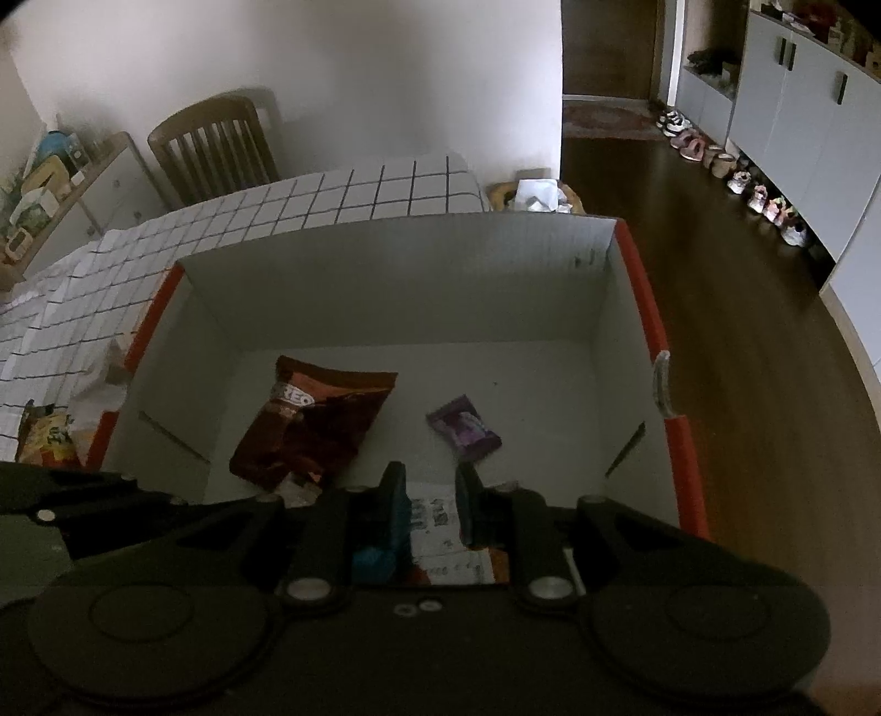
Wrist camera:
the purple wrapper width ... 2.4 cm
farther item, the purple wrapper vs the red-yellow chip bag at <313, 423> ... The purple wrapper
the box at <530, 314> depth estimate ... 25.4 cm
